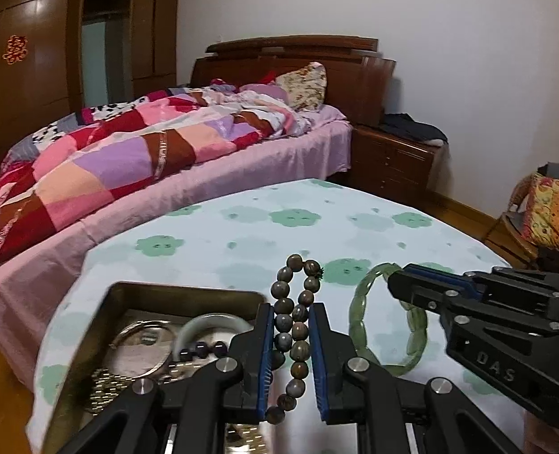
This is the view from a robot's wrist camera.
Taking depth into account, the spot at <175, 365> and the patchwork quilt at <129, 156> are 79 cm apart.
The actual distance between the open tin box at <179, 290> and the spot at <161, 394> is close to 16 cm.
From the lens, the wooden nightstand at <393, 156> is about 144 cm away.
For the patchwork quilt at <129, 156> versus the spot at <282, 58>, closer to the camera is the patchwork quilt at <129, 156>.
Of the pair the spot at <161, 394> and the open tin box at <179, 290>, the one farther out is the open tin box at <179, 290>.
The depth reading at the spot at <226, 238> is 35 cm.
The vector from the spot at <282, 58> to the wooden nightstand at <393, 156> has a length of 115 cm.
